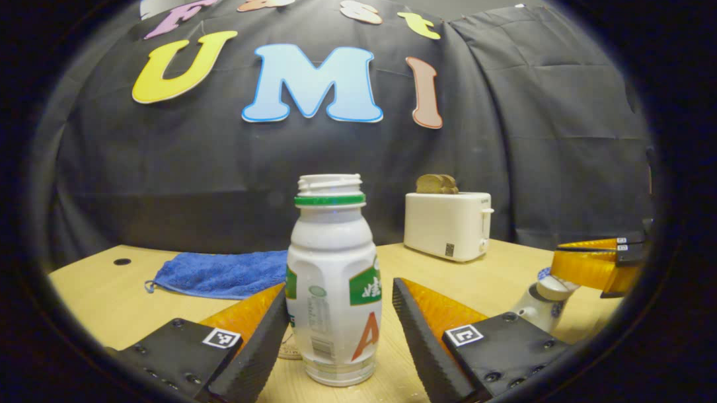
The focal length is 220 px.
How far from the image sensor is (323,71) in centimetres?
49.6

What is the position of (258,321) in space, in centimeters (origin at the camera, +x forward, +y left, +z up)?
(8.3, 4.9, -7.0)

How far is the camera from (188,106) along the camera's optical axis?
1.248ft

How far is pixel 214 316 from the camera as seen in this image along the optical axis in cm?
7.6

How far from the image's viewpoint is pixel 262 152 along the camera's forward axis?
18.75 inches

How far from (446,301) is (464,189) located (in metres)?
0.743

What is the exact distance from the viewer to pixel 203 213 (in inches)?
17.45

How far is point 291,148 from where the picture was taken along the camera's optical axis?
0.500m

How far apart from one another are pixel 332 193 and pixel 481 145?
87.9 centimetres

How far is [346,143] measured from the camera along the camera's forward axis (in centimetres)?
54.9

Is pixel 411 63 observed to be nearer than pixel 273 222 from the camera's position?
No

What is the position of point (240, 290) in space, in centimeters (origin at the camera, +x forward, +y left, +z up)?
(29.6, 19.8, -17.7)

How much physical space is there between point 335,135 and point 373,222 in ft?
0.967

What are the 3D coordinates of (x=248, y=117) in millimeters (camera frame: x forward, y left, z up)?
(449, 276, 238)

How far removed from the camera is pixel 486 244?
450 mm

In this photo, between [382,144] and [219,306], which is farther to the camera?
[382,144]

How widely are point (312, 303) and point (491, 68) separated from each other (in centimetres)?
121.6

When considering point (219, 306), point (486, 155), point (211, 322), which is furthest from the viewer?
point (486, 155)

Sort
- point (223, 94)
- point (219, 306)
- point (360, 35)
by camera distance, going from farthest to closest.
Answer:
point (360, 35) > point (223, 94) > point (219, 306)

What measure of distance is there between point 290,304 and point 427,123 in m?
0.720

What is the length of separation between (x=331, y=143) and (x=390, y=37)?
56.1cm

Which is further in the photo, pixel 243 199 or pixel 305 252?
pixel 243 199

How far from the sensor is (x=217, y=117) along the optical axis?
419 mm
